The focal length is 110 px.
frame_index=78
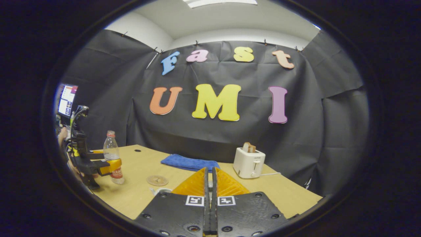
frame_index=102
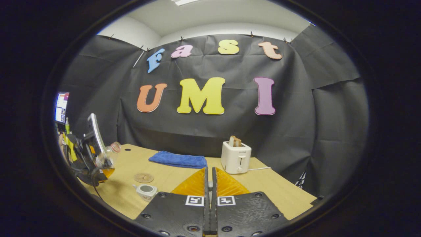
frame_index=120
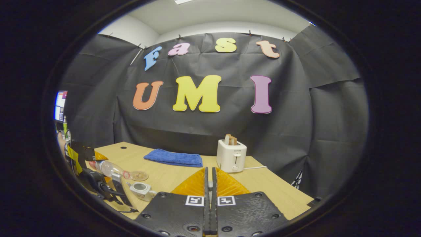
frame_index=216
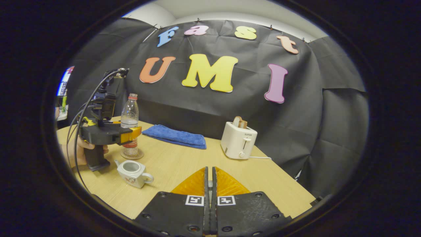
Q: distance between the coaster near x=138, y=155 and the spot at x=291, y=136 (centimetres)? Around 83 cm, point to point.
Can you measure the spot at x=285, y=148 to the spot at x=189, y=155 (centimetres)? 61 cm or so.
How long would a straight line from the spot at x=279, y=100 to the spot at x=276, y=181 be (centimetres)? Looks like 53 cm.
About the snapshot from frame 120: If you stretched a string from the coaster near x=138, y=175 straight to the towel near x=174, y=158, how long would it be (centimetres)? I'd say 29 cm.
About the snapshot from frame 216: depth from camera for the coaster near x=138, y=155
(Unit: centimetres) I'd estimate 30 cm.
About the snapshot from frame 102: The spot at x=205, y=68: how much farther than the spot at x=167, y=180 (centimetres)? The spot at x=205, y=68 is farther by 42 cm.
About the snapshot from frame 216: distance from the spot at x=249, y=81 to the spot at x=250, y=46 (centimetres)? Around 40 cm, point to point.
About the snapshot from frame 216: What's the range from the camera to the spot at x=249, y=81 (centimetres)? 60 cm.
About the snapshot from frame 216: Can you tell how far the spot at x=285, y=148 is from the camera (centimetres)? 56 cm from the camera.
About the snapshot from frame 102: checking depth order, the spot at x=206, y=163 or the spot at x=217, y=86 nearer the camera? Going with the spot at x=206, y=163.
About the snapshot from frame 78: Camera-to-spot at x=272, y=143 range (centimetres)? The spot at x=272, y=143 sits about 63 cm away.
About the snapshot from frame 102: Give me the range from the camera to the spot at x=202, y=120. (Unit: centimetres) It's 73 cm away.
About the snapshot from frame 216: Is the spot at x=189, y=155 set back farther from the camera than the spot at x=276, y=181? yes
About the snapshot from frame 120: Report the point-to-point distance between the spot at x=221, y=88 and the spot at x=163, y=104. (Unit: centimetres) ~47 cm
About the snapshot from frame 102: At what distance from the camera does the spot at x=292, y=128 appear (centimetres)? Roughly 56 cm.
